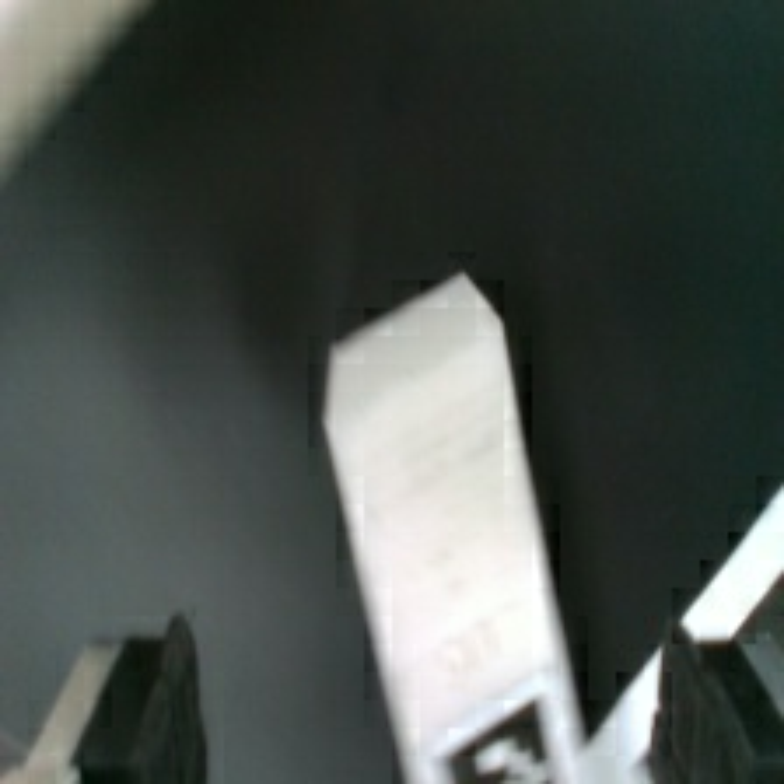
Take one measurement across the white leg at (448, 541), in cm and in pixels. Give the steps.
Physical size ≈ 3.3 cm
Edge pixels: (354, 560), (540, 523)
Apparent size = √((540 − 354)² + (560 − 523)²) = 190 px
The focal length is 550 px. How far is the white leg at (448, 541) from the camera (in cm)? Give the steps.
Depth = focal length × physical size / apparent size = 550 × 3.3 / 190 = 9.6 cm
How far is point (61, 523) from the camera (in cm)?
12.3
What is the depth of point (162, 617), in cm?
12.8
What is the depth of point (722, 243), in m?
0.124
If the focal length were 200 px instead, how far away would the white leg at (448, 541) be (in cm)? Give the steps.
Depth = focal length × physical size / apparent size = 200 × 3.3 / 190 = 3.5 cm
